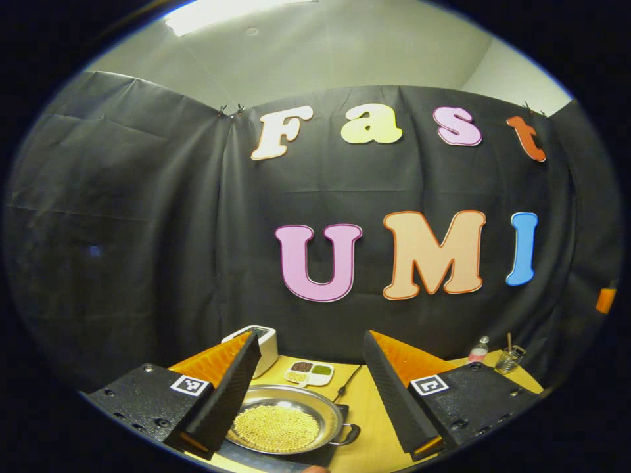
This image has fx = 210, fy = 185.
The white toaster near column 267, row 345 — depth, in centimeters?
The white toaster near column 267, row 345 sits about 57.0 cm away.
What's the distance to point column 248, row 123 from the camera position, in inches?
Looks like 34.4 in.
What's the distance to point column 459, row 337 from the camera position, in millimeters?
It's 496 mm away.
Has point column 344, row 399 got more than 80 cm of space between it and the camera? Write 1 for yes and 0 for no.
0
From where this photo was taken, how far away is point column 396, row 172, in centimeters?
About 60.0 cm.
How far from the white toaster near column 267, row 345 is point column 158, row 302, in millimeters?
They're about 452 mm apart.
